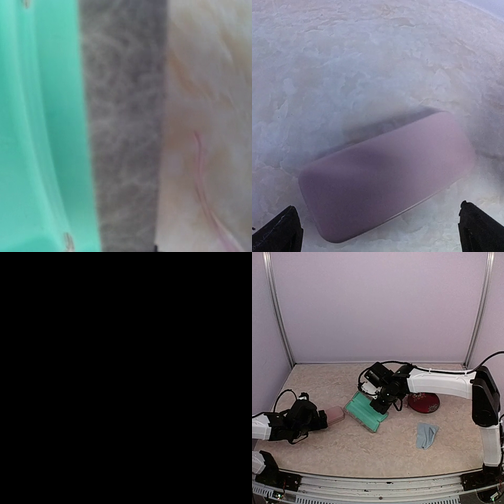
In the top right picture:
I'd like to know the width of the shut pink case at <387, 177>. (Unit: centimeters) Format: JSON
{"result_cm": 6.6}
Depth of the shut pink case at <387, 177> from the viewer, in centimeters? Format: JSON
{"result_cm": 14.7}
